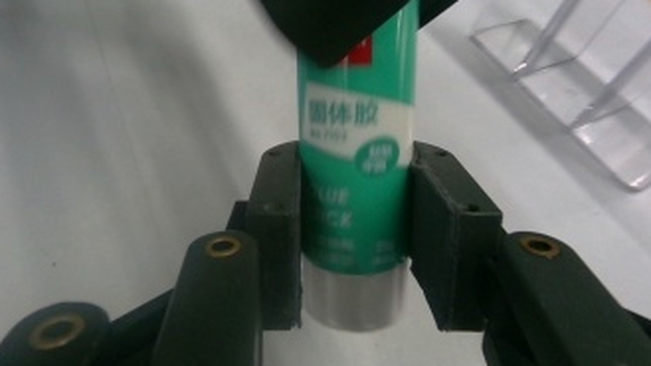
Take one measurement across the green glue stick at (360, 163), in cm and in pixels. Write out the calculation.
True size ≈ 2.0 cm
Endpoints: (304, 161), (406, 165)
Size in pixels = √((406 − 304)² + (165 − 161)²) = 102 px
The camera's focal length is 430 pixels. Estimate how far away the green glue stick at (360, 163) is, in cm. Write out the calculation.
Distance = focal length × true size / size in pixels = 430 × 2.0 / 102 = 8.4 cm
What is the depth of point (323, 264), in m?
0.090
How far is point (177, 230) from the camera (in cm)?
15.9
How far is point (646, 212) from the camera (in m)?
0.201
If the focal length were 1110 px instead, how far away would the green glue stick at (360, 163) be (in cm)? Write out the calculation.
Distance = focal length × true size / size in pixels = 1110 × 2.0 / 102 = 21.8 cm
